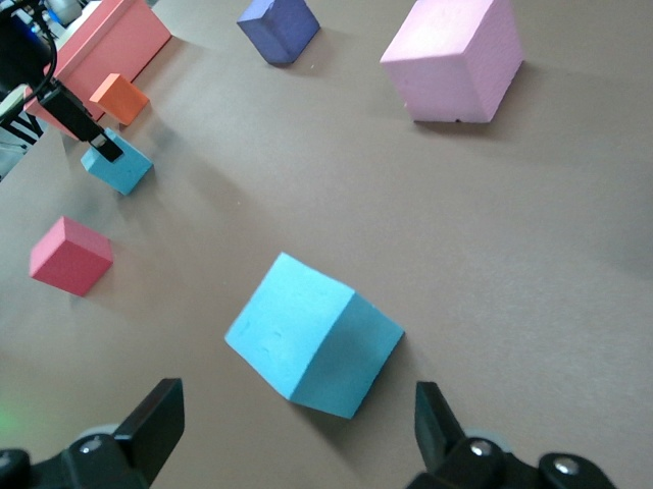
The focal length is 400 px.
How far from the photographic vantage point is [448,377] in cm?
20.3

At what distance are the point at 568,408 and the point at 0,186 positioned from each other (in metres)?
1.32

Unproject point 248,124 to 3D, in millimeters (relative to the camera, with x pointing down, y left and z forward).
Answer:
(-141, 93, 457)

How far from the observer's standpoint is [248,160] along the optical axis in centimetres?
41.7

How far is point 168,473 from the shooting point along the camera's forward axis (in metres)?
0.27

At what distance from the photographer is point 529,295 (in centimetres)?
20.2

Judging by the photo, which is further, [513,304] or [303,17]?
[303,17]

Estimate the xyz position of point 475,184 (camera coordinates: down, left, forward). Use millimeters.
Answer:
(-39, -94, 251)

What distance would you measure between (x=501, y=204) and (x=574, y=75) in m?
0.10

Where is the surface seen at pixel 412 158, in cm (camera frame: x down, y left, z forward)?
(-6.5, -6.2, 29.3)

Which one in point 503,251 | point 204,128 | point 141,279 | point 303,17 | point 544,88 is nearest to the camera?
point 503,251

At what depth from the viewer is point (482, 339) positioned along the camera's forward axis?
204mm

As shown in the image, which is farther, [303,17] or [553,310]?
[303,17]

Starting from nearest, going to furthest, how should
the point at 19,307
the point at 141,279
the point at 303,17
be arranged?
the point at 141,279
the point at 303,17
the point at 19,307

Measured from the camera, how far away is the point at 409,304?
23.6 cm

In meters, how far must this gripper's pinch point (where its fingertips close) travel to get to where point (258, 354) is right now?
0.04

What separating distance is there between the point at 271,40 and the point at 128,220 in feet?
0.94

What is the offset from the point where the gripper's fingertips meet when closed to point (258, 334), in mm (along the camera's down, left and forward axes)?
(-14, 25, 40)

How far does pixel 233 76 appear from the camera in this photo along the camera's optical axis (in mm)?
552

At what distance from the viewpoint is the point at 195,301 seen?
34.9cm

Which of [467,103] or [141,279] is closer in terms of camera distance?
[467,103]

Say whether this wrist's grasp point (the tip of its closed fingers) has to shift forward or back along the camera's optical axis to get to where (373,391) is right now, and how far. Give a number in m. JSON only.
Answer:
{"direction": "forward", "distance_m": 0.058}

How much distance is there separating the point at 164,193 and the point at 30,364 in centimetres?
25.4

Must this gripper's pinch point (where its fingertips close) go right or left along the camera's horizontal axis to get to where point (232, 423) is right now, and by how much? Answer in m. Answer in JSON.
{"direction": "left", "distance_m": 0.054}

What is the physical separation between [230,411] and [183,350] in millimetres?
82

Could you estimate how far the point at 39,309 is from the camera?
0.52 meters

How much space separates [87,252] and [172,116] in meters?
0.26
